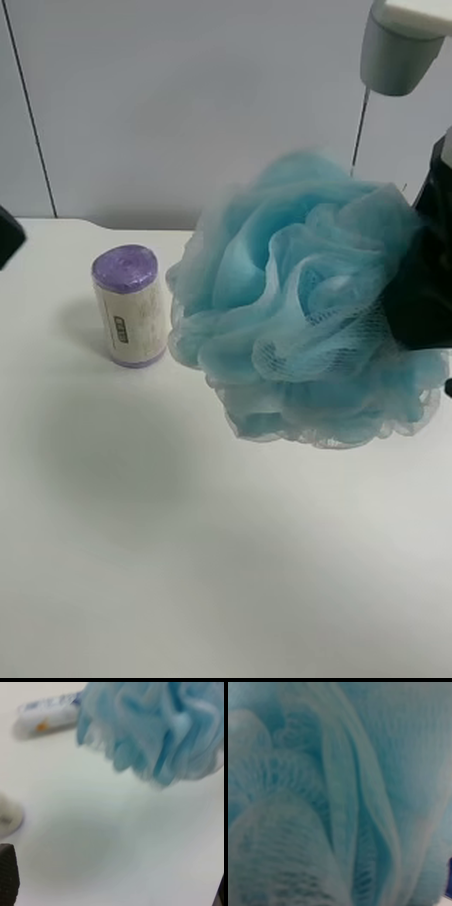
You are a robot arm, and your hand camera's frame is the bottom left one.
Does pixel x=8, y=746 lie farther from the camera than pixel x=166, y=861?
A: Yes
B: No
A
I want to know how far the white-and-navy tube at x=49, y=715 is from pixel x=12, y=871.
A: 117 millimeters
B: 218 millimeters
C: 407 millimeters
C
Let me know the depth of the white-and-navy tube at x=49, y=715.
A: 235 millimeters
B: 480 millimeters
B
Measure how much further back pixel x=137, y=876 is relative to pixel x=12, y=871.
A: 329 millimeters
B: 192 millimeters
A
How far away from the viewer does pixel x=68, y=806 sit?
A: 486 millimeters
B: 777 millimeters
A
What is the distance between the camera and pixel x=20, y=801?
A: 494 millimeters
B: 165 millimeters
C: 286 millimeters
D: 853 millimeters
A
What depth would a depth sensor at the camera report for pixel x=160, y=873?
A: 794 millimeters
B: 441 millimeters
B
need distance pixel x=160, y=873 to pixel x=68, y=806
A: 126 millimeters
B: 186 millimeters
B
